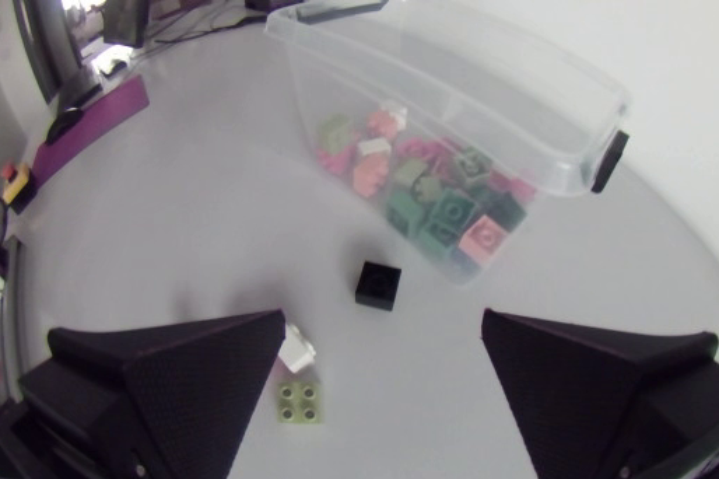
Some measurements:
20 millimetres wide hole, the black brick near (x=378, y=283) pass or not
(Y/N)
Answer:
N
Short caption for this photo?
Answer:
Gripper over toy bricks on a table
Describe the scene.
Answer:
Two dark gripper fingers reach over a pale table with a few loose toy bricks on it. Behind them is a clear plastic box holding pink, green and white bricks. A purple strip and some dark items are at the upper left.
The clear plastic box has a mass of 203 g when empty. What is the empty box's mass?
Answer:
203 g
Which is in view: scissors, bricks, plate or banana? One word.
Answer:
Bricks
